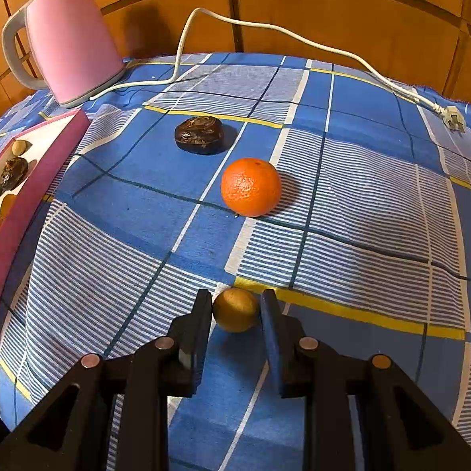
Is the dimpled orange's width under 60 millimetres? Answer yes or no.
Yes
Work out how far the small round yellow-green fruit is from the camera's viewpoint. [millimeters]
114 millimetres
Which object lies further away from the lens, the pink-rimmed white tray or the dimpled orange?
The pink-rimmed white tray
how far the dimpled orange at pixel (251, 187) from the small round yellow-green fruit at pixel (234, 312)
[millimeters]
73 millimetres
